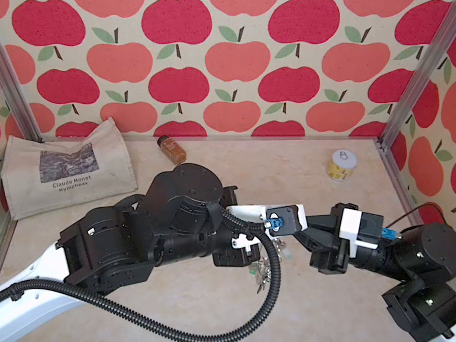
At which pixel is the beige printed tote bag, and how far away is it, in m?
(38, 178), 1.036 m
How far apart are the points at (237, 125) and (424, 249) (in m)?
0.85
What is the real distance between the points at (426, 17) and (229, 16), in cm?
51.2
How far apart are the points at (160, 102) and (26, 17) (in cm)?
43.9
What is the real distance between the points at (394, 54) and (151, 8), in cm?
69.3
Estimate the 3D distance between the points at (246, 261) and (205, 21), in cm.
74.3
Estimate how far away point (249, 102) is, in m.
1.18
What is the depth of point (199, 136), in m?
1.25
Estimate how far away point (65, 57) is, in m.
1.06
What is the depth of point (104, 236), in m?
0.38
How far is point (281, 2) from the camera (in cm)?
94.8
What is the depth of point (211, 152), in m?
1.21
